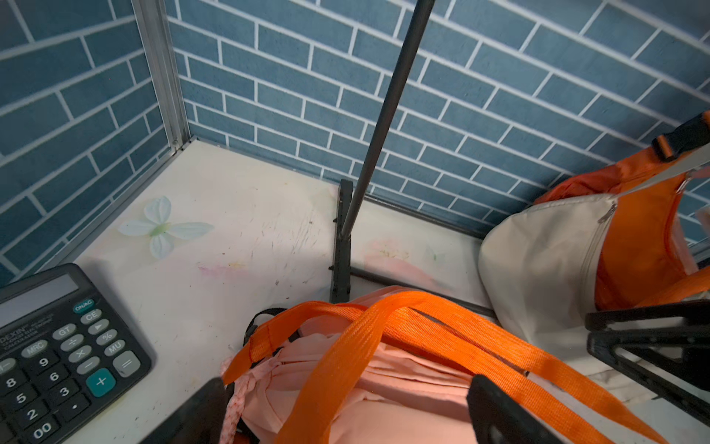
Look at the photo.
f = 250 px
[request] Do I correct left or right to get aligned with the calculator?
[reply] left
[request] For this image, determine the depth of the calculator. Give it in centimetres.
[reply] 24.1
